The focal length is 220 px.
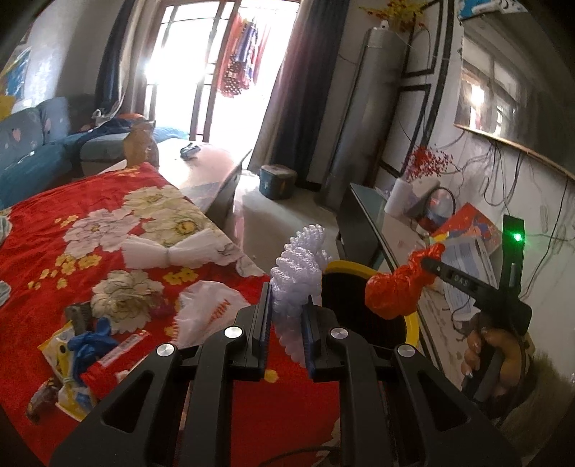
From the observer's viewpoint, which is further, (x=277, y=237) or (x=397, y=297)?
(x=277, y=237)

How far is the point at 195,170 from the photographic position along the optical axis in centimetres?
103.2

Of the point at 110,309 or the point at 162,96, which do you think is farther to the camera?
the point at 162,96

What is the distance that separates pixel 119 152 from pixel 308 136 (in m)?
1.676

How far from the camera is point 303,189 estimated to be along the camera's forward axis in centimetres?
225.6

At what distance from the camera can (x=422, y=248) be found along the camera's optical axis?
83.0 centimetres

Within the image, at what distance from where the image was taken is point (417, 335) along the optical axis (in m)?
0.338

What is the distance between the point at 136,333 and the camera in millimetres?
184

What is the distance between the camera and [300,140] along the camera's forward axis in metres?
1.939

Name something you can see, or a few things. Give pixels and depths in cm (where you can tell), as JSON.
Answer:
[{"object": "yellow-rimmed bin", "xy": [350, 267], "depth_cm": 48.6}, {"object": "tied white bag", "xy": [169, 253], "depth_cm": 28.0}, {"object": "white foam net", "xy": [300, 262]}, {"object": "red bag", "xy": [395, 287], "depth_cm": 24.2}, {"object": "yellow wrapper", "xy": [61, 345]}, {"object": "red flowered blanket", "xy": [43, 222]}]

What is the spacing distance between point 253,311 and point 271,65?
2.962 m

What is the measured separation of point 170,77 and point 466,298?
313.7 centimetres

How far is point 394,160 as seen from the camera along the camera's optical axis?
5.201 ft

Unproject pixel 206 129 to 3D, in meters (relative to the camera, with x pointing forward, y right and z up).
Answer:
(2.201, -0.904, 1.216)

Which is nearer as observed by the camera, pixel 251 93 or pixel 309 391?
pixel 309 391

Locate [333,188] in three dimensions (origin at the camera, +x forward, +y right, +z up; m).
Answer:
(1.924, 0.428, 0.423)

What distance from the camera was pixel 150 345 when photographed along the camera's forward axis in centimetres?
17.7

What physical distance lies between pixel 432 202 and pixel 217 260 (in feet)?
3.823
